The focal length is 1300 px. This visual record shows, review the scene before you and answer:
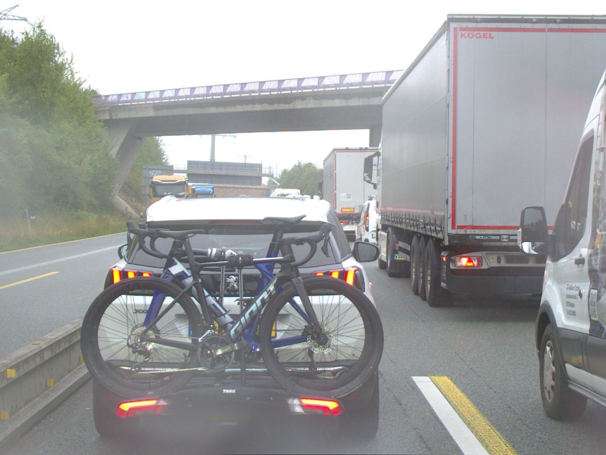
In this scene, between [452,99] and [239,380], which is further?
[452,99]

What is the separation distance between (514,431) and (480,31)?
8.68 metres

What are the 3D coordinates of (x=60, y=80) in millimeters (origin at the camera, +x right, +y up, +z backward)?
(-13258, 7974, -71120)

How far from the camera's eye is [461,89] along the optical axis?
1639 cm

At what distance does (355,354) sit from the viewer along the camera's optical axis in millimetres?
7289

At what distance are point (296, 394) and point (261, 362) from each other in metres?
0.26

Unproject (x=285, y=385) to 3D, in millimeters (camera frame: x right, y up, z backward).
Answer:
(-93, -844, -6989)

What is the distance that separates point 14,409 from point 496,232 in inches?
376

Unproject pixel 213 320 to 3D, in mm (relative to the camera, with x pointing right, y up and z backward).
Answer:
(-481, -497, -7012)

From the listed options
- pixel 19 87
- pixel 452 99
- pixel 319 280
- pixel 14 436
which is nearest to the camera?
pixel 14 436

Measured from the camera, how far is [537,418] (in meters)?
9.42

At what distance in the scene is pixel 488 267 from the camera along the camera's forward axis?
55.0 ft

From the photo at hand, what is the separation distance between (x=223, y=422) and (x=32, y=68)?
2628 inches

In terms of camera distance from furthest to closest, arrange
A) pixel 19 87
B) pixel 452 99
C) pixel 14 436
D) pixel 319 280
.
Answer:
1. pixel 19 87
2. pixel 452 99
3. pixel 319 280
4. pixel 14 436

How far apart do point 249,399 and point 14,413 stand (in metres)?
1.98

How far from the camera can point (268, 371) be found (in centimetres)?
720

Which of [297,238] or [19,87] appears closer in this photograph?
[297,238]

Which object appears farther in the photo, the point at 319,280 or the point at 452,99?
the point at 452,99

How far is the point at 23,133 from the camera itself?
6031 centimetres

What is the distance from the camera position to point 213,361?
6967 mm

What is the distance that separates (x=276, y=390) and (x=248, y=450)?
0.35 m

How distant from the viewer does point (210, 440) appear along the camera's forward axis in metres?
6.89

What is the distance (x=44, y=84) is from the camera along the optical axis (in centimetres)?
7148
